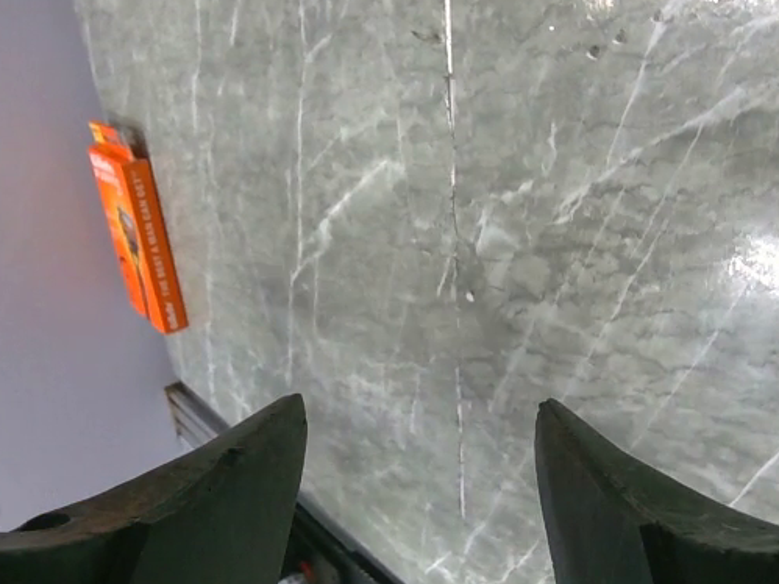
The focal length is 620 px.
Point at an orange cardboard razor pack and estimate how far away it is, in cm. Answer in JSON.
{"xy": [122, 174], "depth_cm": 54.8}
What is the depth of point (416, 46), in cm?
26.1
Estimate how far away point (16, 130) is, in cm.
59.2
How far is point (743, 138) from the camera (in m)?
0.177
